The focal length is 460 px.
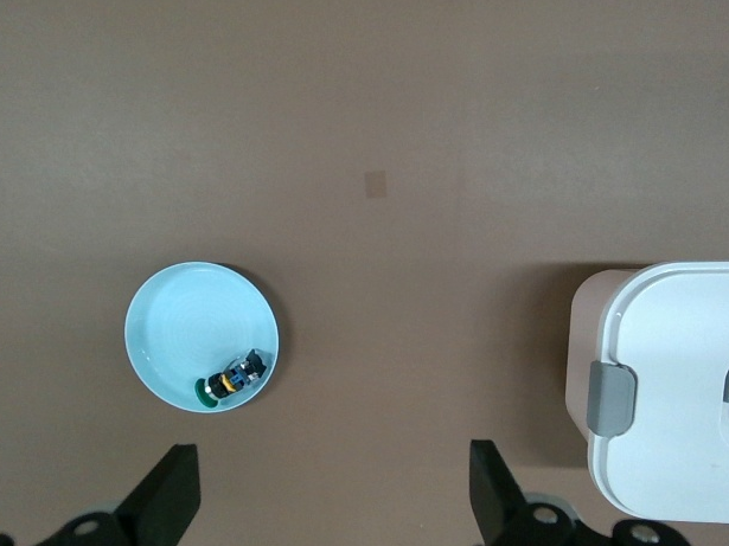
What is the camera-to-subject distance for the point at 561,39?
19.54 inches

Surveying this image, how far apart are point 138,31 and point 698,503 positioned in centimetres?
73.7

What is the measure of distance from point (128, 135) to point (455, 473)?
1.862 ft

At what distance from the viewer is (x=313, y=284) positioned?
547 mm

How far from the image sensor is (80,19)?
1.701 feet

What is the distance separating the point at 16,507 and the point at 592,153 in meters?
0.85

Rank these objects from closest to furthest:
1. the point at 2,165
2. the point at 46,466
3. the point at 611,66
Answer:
the point at 611,66
the point at 2,165
the point at 46,466

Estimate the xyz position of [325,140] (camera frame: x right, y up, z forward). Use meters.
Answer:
(-0.044, 0.151, 0.523)

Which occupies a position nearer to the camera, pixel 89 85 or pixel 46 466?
pixel 89 85

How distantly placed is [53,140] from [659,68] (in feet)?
2.27

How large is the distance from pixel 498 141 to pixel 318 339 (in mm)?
310

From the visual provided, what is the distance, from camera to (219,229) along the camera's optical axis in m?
0.54

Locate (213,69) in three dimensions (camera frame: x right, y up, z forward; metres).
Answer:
(-0.170, 0.230, 0.518)

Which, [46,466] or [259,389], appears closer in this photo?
[259,389]

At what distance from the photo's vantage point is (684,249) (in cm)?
52.0

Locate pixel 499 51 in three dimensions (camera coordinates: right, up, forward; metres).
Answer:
(0.148, 0.243, 0.501)

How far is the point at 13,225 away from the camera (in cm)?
55.5

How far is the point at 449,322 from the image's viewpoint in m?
0.55

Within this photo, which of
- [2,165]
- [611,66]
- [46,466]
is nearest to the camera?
[611,66]

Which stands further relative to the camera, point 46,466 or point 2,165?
point 46,466

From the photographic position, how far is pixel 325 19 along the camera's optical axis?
19.90 inches

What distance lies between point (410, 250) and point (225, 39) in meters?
0.32

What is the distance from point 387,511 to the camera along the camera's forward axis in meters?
0.58
